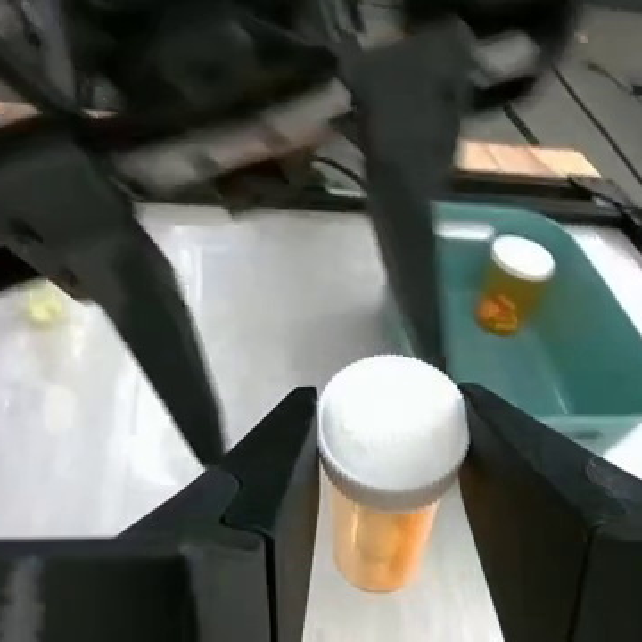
Q: After a left-right flip of the image, is the white cap @ <391, 403> to the right or left of the bottle @ <521, 264>?
A: right
Q: If you kept only the pixel columns with index below width / 2, would the bottle @ <521, 264> still be visible?
A: no
Q: If this image were displayed mirrored, would the part of the teal bin @ <573, 371> show up on the right or left half?
A: left
